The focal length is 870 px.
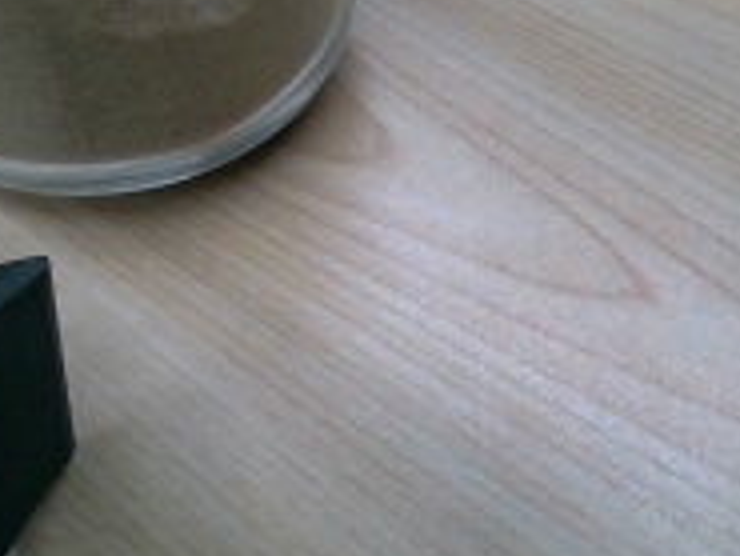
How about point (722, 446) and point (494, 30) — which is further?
point (494, 30)

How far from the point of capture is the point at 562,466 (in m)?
0.126

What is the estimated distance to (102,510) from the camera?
124mm

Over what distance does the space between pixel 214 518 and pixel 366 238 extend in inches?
2.05

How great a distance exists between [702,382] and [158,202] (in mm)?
96

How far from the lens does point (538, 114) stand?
16.4 centimetres

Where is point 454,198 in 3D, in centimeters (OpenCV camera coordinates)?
(1.5, -1.4, 15.3)

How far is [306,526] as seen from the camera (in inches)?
4.84

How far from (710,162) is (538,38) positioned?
4.4 cm

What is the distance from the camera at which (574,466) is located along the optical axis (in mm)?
126

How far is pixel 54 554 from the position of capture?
0.115 m

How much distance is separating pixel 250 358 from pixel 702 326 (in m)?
0.072

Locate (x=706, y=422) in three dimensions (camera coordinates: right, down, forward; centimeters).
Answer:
(5.0, 2.1, 12.9)

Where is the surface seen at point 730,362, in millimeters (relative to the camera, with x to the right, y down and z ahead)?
(56, 13, 134)

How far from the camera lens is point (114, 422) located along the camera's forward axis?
132mm

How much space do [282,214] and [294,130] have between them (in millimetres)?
20

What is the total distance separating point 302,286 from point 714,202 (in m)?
0.074

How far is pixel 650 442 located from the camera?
0.419 ft

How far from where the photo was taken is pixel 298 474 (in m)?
0.127

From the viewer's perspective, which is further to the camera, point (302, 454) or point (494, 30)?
point (494, 30)
